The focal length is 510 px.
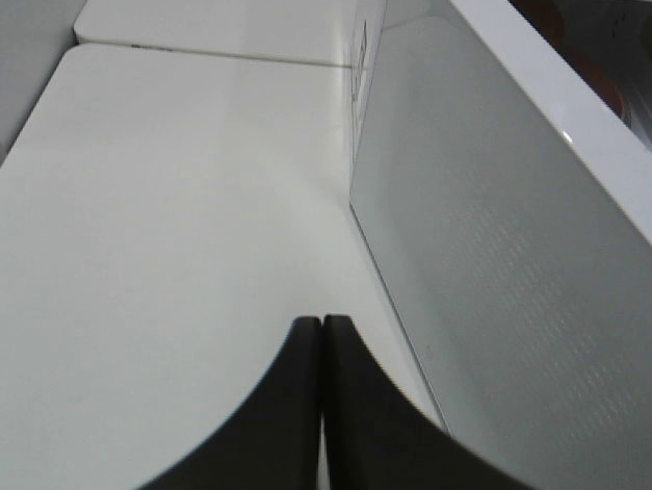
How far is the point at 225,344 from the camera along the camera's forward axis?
41.0 centimetres

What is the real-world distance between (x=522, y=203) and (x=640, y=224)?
6.5 centimetres

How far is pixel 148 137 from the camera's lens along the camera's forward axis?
536 millimetres

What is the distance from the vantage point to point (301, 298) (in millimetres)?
440

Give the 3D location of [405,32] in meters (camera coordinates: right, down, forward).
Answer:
(0.050, -0.134, 0.321)

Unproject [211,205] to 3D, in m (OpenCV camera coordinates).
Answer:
(-0.110, -0.038, 0.490)

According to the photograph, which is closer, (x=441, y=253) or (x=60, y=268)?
(x=441, y=253)

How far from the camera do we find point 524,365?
0.902 ft

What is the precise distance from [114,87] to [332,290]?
0.353 metres

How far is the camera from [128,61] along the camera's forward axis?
60.7 cm

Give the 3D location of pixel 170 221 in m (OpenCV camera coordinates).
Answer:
(-0.145, -0.022, 0.475)

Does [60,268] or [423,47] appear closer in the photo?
[423,47]

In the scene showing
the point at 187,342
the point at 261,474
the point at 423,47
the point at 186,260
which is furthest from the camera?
the point at 186,260

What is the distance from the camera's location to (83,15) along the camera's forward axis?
0.652m

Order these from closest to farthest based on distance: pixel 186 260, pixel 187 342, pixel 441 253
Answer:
pixel 441 253 < pixel 187 342 < pixel 186 260

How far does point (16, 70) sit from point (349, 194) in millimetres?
361

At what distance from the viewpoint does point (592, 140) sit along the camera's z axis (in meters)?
0.210

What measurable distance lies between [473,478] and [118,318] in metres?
0.399

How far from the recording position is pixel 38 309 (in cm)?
41.4

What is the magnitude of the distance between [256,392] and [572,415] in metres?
0.211

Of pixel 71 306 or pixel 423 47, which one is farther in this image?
pixel 71 306

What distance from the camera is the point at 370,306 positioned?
0.440 metres

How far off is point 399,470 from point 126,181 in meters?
0.488
